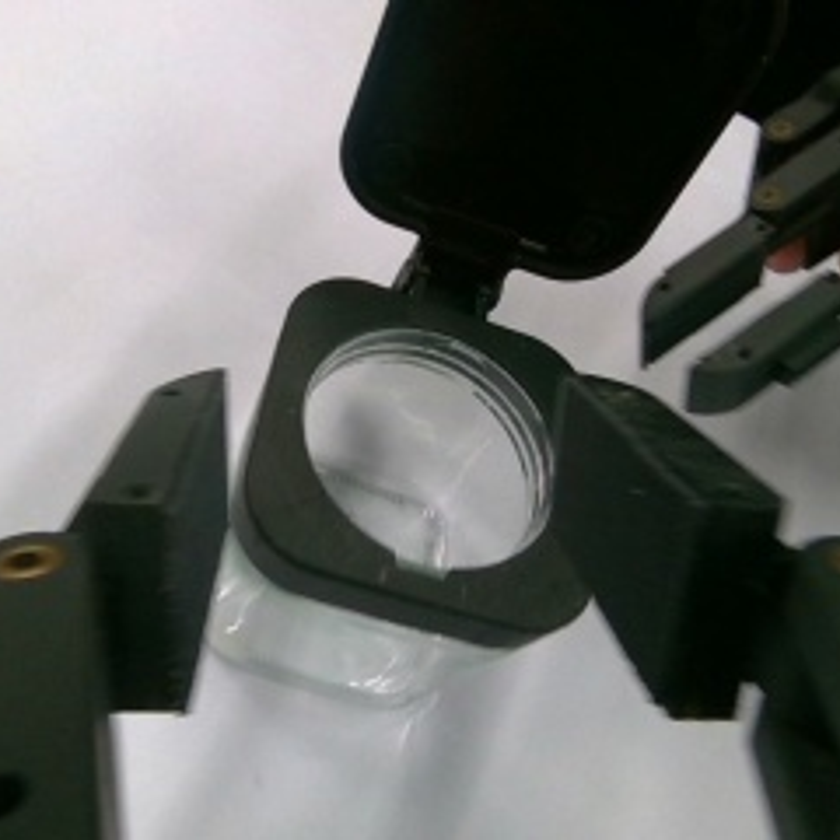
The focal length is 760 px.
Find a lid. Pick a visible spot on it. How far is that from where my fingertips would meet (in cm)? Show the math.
Where the fingertips would meet: at (386, 433), depth: about 11.2 cm
Lid: at (544, 113), depth: about 15.3 cm
Forward = object depth - fingertip depth = 15.3 - 11.2 = 4.1 cm
Right of the fingertips: about 3.6 cm
Down from the fingertips: about -6.4 cm
Total distance = sqrt(forward^2 + right^2 + down^2) = sqrt(4.1^2 + 3.6^2 + (-6.4)^2) = 8.4 cm
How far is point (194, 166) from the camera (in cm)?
30.0
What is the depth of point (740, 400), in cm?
17.7
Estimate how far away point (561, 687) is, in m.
0.226
